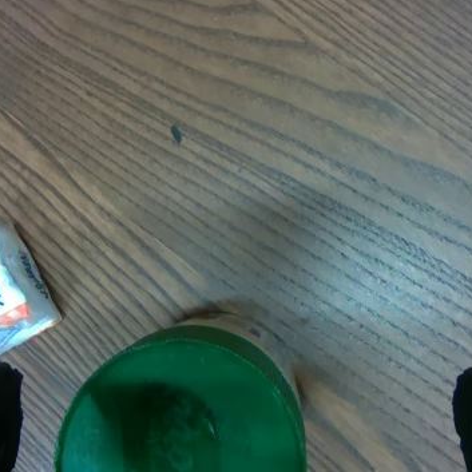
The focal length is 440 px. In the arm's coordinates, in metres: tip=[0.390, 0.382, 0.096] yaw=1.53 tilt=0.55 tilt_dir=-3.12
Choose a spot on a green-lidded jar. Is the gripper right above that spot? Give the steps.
Green-lidded jar: at (185, 407)
Spot straight below the gripper: (249, 373)
Error right in the image ≈ -0.017 m
Error up in the image ≈ -0.009 m
Image right, in the arm's axes = (cos(yaw), sin(yaw)) = (cos(1.53), sin(1.53)) = (0.041, 0.999)
Image up, in the arm's axes = (-sin(yaw), cos(yaw)) = (-0.999, 0.041)
Move = error right · image right + error up · image up = -0.017 · (0.041, 0.999) + (-0.009) · (-0.999, 0.041) = (0.008, -0.017) m
Goal = tip + move = (0.390, 0.382) + (0.008, -0.017) = (0.398, 0.365) m
Distance to move = √(0.008² + (-0.017)²) = 0.019 m
Lined up (within 0.02 m)? 0.019 < 0.02, so yes
